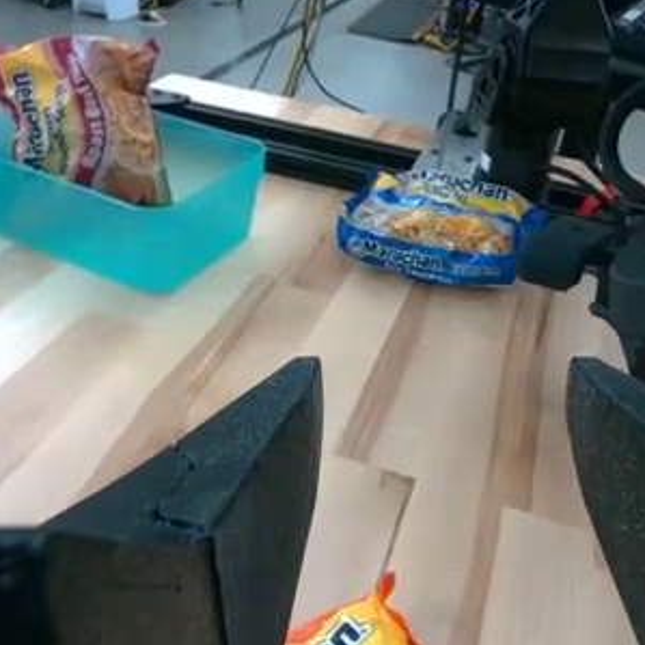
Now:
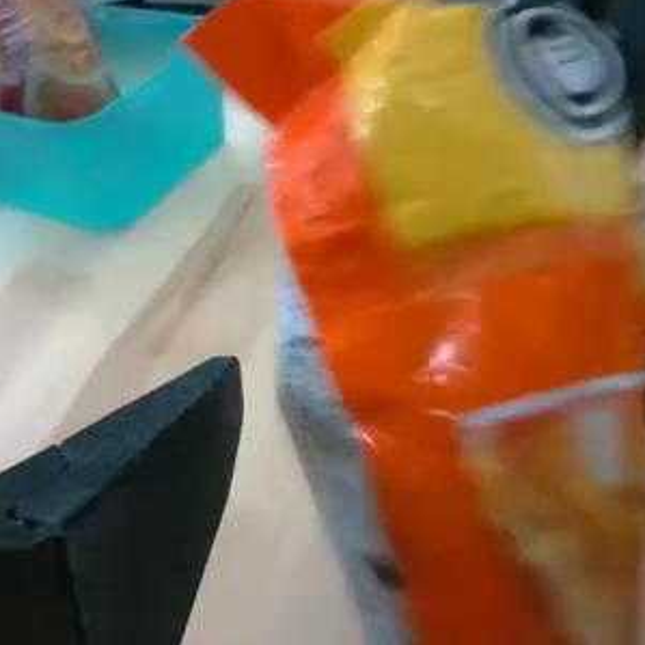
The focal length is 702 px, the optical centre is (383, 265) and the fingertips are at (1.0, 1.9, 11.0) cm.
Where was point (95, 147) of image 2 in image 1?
[156, 228]
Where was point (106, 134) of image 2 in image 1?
[167, 220]
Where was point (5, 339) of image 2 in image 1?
[73, 367]
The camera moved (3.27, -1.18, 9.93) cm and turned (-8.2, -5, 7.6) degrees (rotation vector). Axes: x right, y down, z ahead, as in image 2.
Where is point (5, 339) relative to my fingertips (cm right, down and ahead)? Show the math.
Match in image 1: (73, 367)
Lens distortion: small
Without the rotation = (73, 367) rotated by (8.2, 5, -7.6) degrees = (156, 299)
Parallax in x = 156 - 5 = 151 px
Pixels from centre = 156 - 383 = -227 px
Depth = (focal length × move right - pixels from centre × move ahead) / parallax = (702 × 3.27 - (-227) × 9.93) / 151 = (2295.54 - (-2254.11)) / 151 = 4549.65 / 151 = 30.1 cm
Right of the camera ≈ -16.4 cm
Down from the camera ≈ 3.2 cm
From the fingertips = (right, down, depth) - fingertips = (-16.4, 3.2, 30.1) - (1.0, 1.9, 11.0) = (-17.4, 1.3, 19.1) cm
Between the fingers? no
